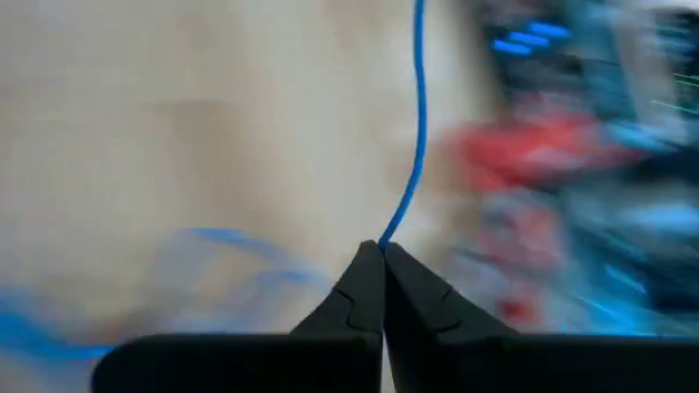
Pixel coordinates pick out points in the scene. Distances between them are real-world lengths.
How far off is the spot at (341, 224) from the spot at (152, 58)? Tell me briefly.
Answer: I get 5.4 inches.
How far off is the spot at (437, 37) from the spot at (518, 300)? Tell me briefly.
Answer: I get 11.0 inches.
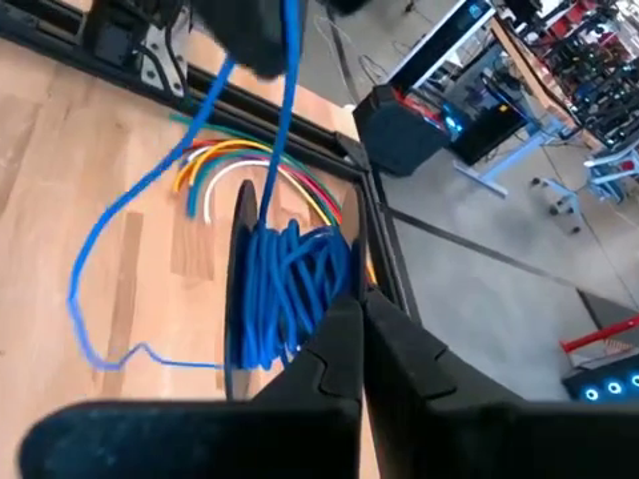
How far off is the spot at (603, 116) from the spot at (41, 389)? Tell me briefly.
Answer: I get 153.2 inches.
How far off is the spot at (514, 423) from the spot at (11, 381)? Tell me briefly.
Answer: I get 13.0 inches.
